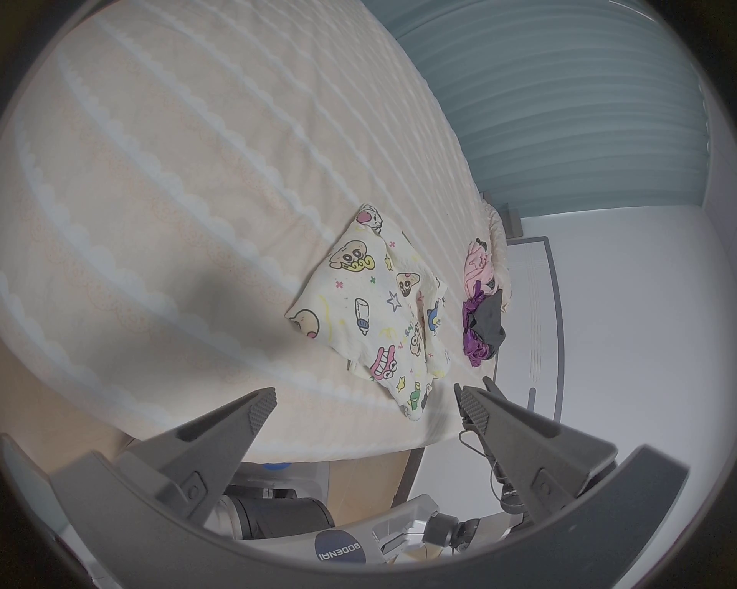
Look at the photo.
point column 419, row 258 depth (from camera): 25.7cm.
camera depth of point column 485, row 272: 65.0cm.
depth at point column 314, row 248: 20.8cm.
